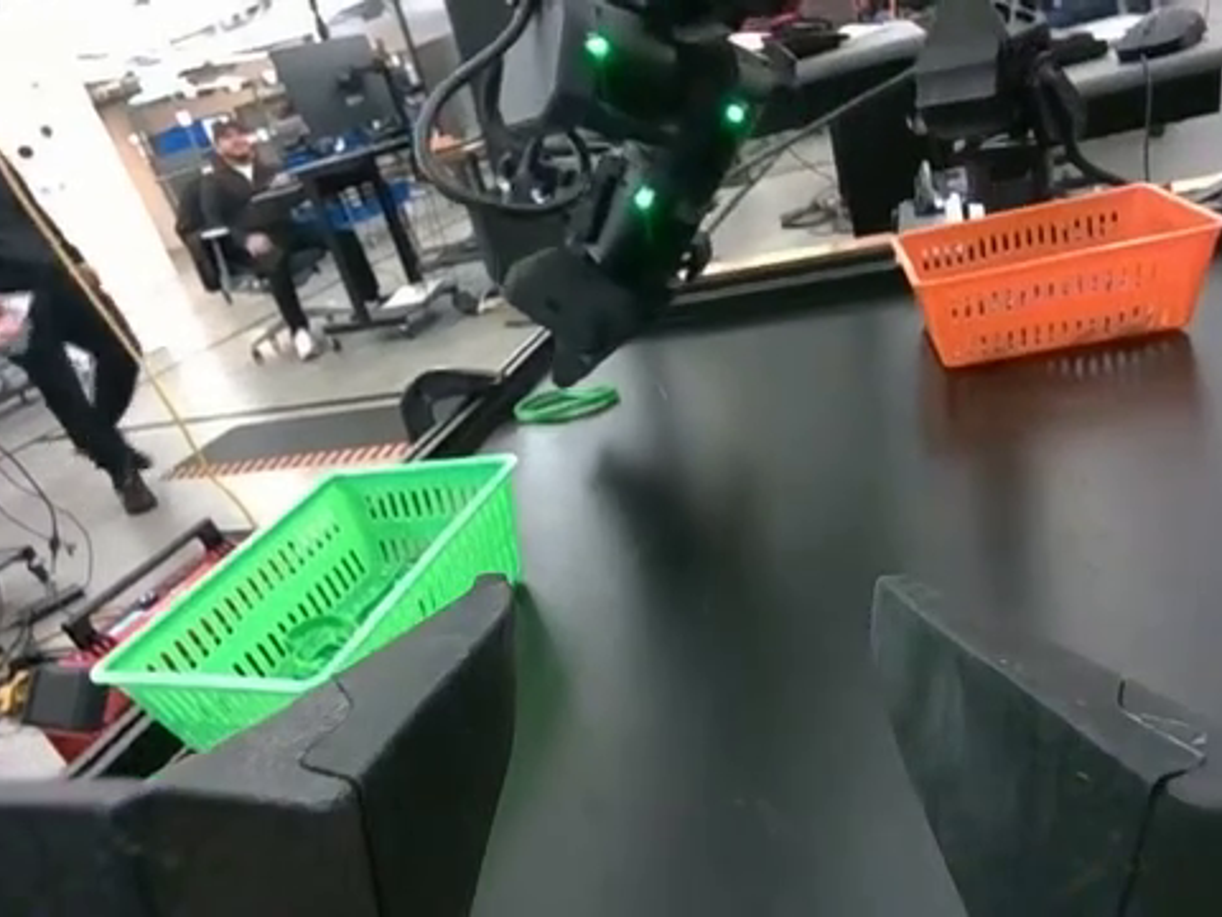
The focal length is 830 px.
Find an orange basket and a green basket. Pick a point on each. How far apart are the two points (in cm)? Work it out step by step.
Orange basket: at (1073, 271), depth ≈ 42.1 cm
Green basket: at (378, 548), depth ≈ 42.8 cm
Offset in the image plane ≈ 38.6 cm
Depth offset = 42.8 − 42.1 = 0.7 cm
Total distance = √(offset in the image plane² + depth offset²) = √(38.6² + 0.7²) = 38.6 cm
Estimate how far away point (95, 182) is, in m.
4.52
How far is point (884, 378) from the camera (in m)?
0.48
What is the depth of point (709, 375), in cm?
55.8
